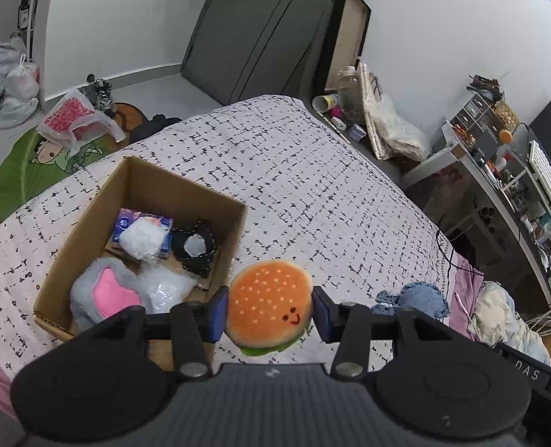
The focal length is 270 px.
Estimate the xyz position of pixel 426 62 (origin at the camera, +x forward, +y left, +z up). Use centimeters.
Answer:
(81.6, -62.7, 67.1)

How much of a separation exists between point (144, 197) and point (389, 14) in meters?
1.17

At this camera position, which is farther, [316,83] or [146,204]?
[316,83]

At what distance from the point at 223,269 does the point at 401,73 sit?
110.8 cm

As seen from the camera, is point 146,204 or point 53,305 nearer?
point 53,305

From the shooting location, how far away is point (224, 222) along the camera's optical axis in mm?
314

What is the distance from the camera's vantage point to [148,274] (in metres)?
0.26

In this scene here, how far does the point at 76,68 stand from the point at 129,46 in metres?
0.31

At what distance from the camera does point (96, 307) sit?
18.1 cm

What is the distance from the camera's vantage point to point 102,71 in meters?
0.95

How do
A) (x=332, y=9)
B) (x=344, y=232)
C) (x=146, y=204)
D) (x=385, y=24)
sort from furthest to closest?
(x=385, y=24) > (x=332, y=9) > (x=344, y=232) > (x=146, y=204)

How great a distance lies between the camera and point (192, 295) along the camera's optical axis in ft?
0.97

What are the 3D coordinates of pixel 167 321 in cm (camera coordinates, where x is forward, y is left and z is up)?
(8.9, 4.1, -3.7)

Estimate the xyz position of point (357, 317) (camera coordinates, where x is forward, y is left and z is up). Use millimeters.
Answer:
(90, -30, -34)

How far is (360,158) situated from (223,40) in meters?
1.12

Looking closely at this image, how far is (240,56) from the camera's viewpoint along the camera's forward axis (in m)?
1.22

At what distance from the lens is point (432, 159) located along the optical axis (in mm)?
702

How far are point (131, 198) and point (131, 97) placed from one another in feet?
3.89

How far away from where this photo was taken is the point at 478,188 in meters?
0.86

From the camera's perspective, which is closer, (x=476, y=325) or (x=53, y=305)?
(x=53, y=305)

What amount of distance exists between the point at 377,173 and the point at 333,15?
0.54m

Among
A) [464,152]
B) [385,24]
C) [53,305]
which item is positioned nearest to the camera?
[53,305]

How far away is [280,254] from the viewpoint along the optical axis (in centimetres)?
39.0
